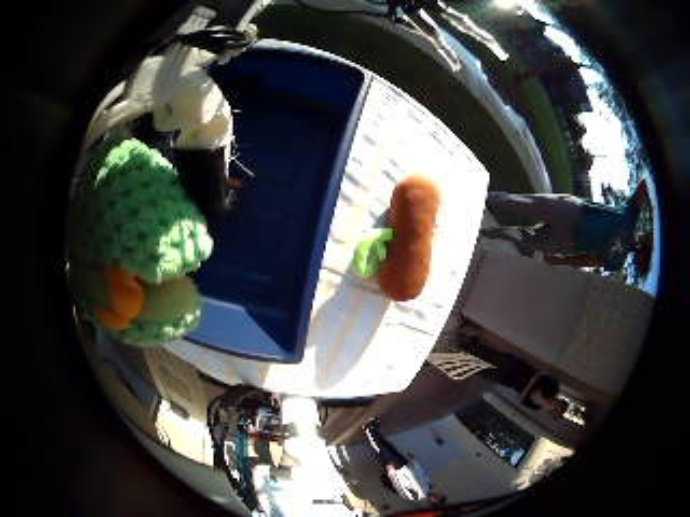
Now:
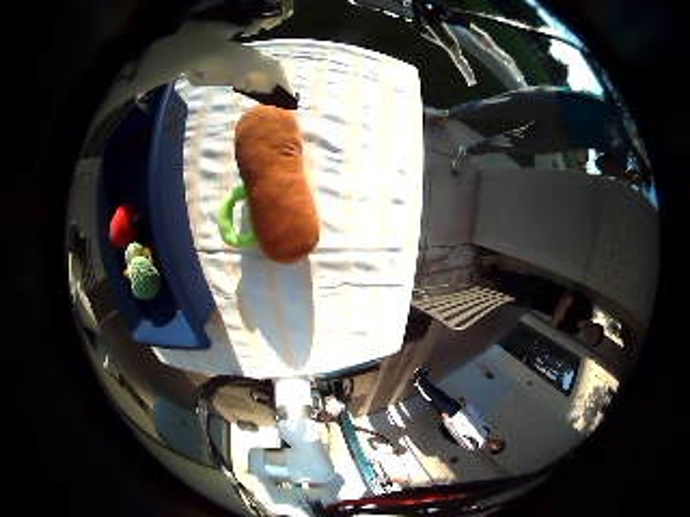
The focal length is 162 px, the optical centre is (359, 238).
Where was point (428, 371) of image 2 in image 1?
[378, 424]
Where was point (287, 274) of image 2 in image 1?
[370, 306]
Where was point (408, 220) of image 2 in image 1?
[453, 287]
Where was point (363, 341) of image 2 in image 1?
[387, 374]
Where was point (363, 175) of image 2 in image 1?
[442, 248]
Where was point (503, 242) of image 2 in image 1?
[490, 319]
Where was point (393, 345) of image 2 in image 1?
[403, 383]
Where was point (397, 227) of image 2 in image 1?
[447, 290]
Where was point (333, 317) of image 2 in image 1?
[380, 349]
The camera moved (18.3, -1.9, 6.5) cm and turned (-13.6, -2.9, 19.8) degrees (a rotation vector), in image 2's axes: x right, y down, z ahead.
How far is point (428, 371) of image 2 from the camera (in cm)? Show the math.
In image 1: (378, 424)
Lens distortion: too large to triangulate
Estimated depth ≈ 195.4 cm
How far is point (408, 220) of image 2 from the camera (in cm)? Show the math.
In image 1: (453, 287)
Lens distortion: too large to triangulate
Estimated depth ≈ 30.8 cm
